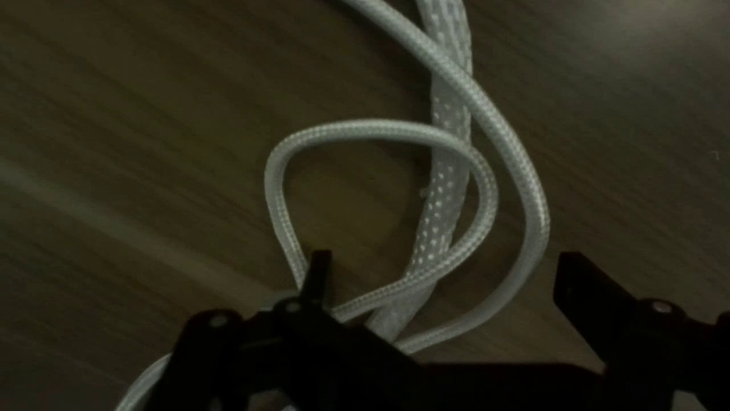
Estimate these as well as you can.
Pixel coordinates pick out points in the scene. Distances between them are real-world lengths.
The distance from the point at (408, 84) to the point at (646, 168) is 9.8 centimeters.
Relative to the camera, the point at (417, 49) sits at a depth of 13.4 centimeters.
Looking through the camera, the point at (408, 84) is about 14.6 centimeters away.
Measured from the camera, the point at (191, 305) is 17.8 centimeters away.
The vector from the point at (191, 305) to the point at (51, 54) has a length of 10.5 centimeters.
